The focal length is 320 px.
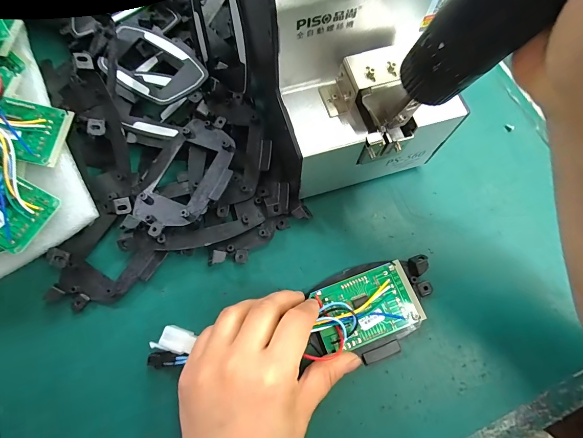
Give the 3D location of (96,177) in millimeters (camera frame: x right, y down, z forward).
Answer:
(-172, -36, 280)

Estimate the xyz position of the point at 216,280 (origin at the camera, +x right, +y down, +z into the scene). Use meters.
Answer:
(-0.061, 0.050, 0.257)

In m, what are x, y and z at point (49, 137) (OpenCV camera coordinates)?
(-0.196, -0.066, 0.258)

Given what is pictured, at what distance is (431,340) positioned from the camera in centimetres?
24.6

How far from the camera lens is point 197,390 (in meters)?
0.187

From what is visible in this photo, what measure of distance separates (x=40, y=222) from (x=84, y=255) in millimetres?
39

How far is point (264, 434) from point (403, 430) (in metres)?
0.117

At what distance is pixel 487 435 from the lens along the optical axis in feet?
0.749

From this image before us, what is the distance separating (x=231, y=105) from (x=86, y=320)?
217 millimetres

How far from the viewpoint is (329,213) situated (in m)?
0.279

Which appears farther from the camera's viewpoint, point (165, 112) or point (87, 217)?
point (165, 112)

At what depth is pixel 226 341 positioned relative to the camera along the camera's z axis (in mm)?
195

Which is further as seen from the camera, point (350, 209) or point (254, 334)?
point (350, 209)

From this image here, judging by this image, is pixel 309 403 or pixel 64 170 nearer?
pixel 309 403

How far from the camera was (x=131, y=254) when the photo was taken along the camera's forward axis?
259 millimetres

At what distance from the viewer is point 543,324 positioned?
25.5cm

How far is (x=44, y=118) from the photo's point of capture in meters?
0.259

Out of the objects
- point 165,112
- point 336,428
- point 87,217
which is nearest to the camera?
point 336,428

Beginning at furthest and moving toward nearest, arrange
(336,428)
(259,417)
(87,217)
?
(87,217)
(336,428)
(259,417)

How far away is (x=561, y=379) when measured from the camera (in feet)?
0.788

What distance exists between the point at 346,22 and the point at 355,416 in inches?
10.30

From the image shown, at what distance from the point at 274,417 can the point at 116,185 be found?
0.218 metres

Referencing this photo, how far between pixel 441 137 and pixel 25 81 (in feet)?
1.192
